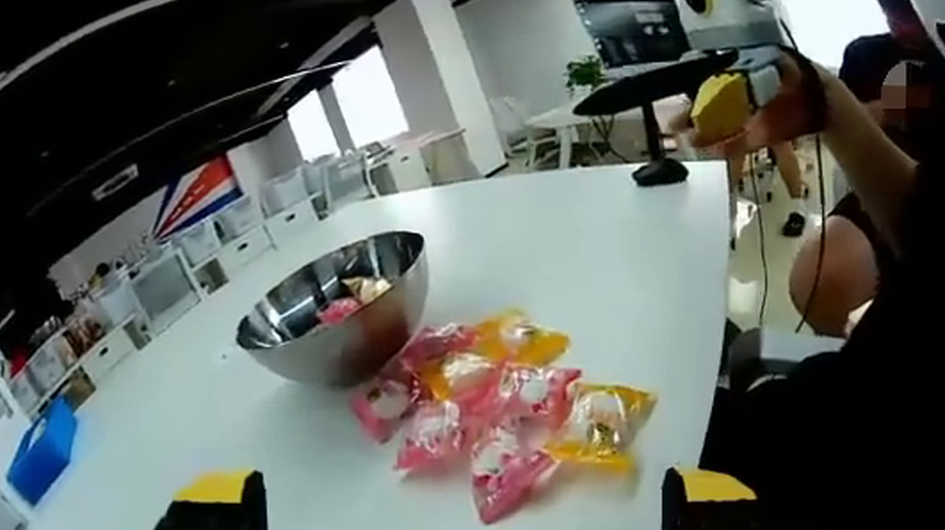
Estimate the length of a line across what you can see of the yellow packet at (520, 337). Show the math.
True size ≈ 7.4 cm
Edges: (480, 331), (568, 344)
Size in pixels = √((568 - 480)² + (344 - 331)²) = 89 px
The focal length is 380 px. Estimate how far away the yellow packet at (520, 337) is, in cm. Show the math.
Depth = focal length · true size / size in pixels = 380 · 7.4 / 89 = 31.6 cm
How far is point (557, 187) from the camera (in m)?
0.657
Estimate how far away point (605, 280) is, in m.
0.347
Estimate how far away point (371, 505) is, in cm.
20.9
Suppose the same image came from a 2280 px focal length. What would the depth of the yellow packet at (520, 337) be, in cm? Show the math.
Depth = focal length · true size / size in pixels = 2280 · 7.4 / 89 = 189.6 cm
